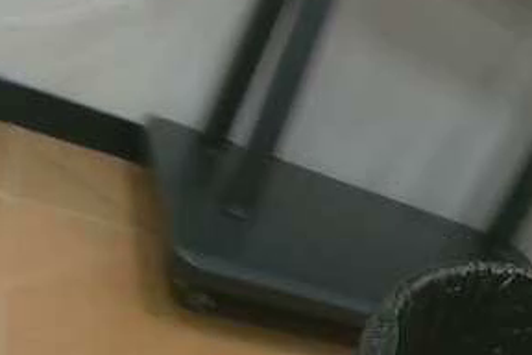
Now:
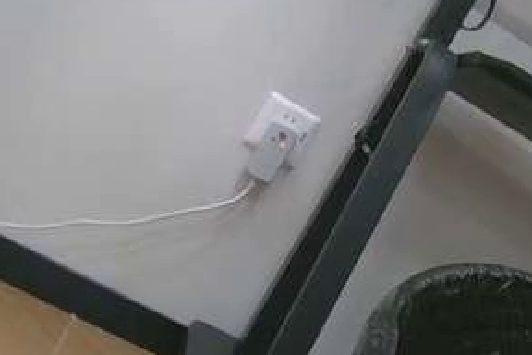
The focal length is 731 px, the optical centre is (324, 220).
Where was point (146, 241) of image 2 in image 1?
[81, 38]
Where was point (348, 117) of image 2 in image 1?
out of view
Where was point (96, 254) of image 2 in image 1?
[29, 58]
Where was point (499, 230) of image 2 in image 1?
out of view
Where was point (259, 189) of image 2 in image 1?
out of view
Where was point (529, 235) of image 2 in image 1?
out of view
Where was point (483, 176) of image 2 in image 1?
out of view
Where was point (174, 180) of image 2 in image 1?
out of view
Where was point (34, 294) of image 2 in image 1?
out of view
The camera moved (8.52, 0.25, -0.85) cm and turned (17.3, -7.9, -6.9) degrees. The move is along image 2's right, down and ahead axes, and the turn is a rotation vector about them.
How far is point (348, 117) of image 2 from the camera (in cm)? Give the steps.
Match in image 1: out of view, so can't triangulate
Depth ≈ 109.8 cm
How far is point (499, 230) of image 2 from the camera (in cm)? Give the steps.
Match in image 1: out of view, so can't triangulate
Depth ≈ 116.8 cm
